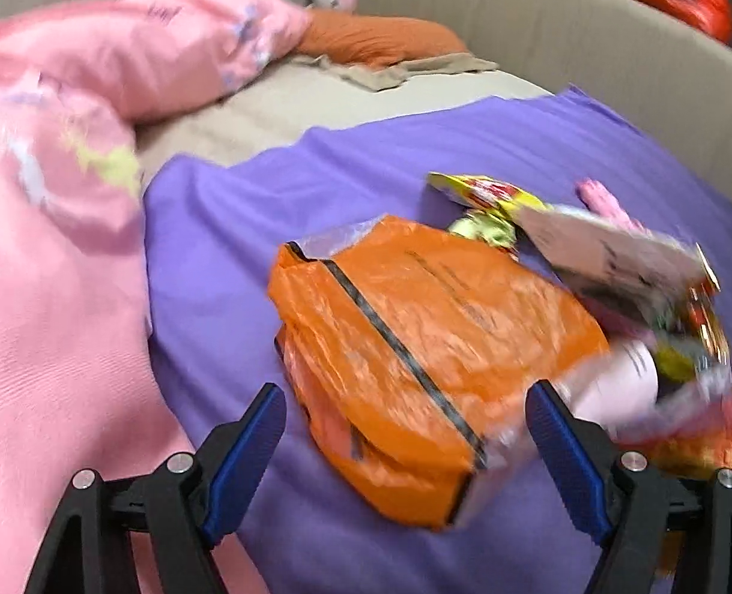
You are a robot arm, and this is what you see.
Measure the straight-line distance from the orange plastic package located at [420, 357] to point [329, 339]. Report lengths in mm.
roughly 36 millimeters
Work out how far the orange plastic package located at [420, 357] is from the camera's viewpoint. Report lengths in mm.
roughly 133 millimeters
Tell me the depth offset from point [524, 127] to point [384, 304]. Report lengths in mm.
roughly -328 millimeters
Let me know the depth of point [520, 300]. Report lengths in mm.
roughly 144 millimeters
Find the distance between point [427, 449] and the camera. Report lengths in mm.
roughly 111 millimeters
